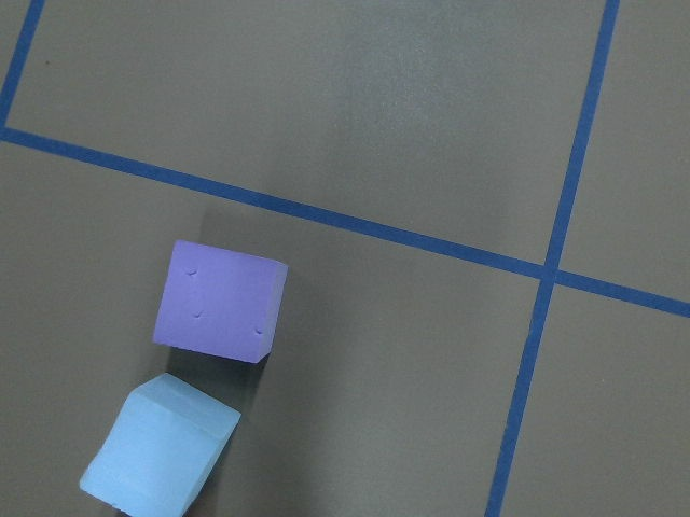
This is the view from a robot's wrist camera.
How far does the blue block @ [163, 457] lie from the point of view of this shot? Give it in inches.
I'd say 10.8 inches.

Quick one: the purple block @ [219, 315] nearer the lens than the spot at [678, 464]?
yep

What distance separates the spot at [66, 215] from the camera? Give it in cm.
The spot at [66, 215] sits about 34.6 centimetres away.

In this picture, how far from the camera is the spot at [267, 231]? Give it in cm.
It's roughly 34.9 centimetres from the lens.

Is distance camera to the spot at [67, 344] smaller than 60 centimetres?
yep

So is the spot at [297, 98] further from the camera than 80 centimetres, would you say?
nope

